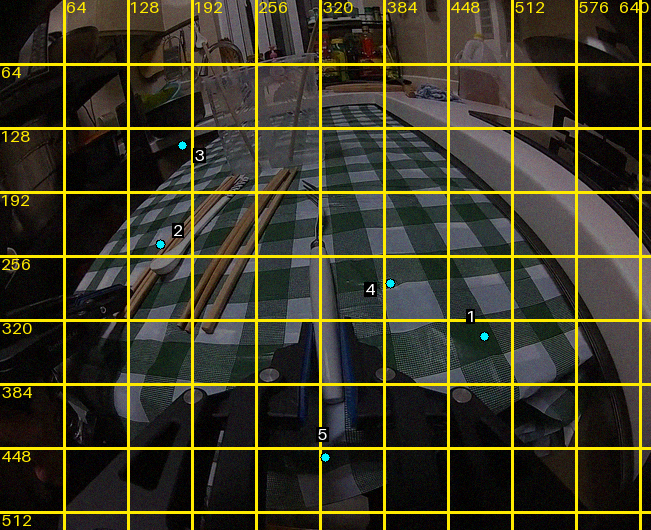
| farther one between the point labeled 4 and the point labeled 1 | The point labeled 4 |
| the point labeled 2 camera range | 0.226 m |
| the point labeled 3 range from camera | 0.707 m |
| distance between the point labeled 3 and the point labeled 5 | 0.951 m |
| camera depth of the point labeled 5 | 0.085 m |
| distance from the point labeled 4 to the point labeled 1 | 0.066 m |
